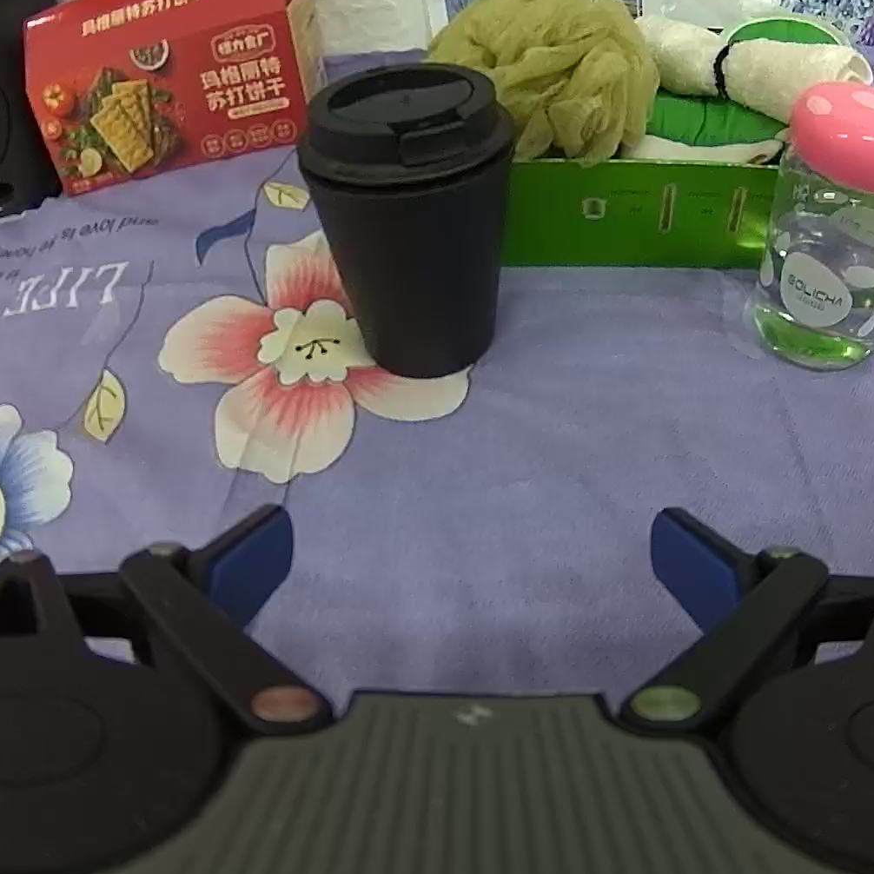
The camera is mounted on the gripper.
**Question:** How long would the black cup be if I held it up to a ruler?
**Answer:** Roughly 0.14 m

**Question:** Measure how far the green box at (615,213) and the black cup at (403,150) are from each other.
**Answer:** Roughly 0.14 m

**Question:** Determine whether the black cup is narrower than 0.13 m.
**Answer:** Yes

